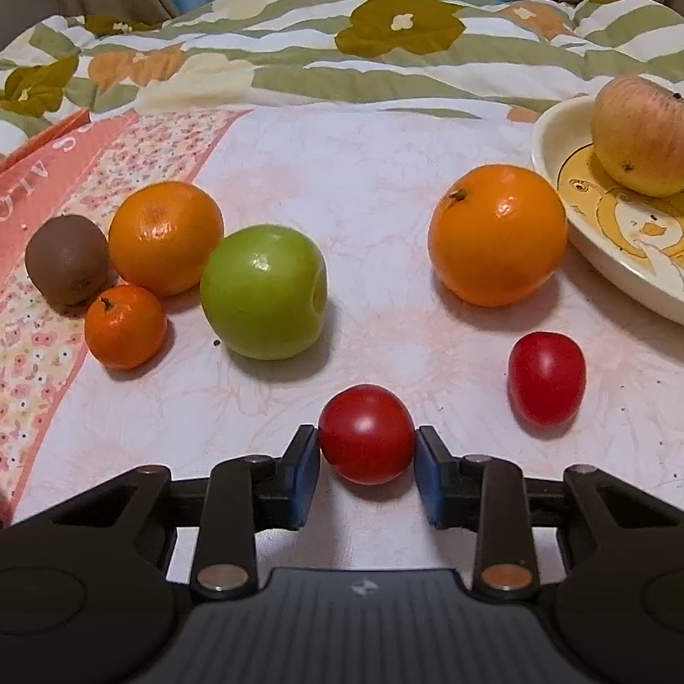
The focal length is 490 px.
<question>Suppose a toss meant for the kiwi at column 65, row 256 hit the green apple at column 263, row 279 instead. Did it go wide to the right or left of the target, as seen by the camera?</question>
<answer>right</answer>
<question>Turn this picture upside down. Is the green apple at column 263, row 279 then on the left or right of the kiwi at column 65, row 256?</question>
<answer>left</answer>
